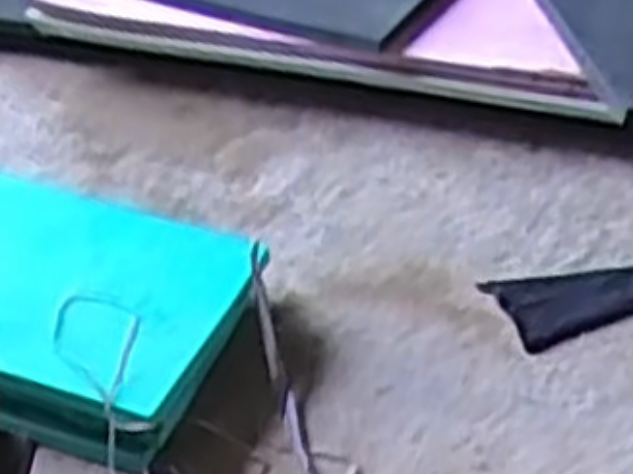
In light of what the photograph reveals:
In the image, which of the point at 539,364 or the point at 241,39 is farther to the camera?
the point at 241,39

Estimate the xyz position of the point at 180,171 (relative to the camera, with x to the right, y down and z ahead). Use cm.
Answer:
(-9.5, -4.6, 95.5)

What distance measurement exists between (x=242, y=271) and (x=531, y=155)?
0.287 m

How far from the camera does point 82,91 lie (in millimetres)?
1024

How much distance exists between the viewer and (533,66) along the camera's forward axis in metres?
0.952

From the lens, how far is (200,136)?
1042 millimetres

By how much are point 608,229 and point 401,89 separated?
181 millimetres

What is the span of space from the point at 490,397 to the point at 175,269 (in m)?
0.194

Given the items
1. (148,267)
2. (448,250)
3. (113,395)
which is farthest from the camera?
(448,250)

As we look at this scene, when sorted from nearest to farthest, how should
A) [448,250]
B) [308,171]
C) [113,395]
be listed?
[113,395], [448,250], [308,171]

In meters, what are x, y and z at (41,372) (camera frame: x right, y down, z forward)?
(-0.145, 0.072, 0.711)

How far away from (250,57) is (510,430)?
0.366 m

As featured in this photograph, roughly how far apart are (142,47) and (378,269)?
271 mm

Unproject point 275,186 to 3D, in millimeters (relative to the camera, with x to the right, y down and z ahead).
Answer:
(-28, -35, 945)

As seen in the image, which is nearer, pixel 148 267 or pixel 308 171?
pixel 148 267

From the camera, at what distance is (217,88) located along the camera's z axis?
1.012 m

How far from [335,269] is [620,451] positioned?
214mm

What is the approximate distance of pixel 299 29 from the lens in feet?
3.186

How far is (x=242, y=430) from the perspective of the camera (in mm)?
733

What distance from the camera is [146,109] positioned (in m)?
1.032

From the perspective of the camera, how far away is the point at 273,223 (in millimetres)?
899

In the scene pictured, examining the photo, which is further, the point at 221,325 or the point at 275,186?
the point at 275,186

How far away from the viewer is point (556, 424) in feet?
2.500
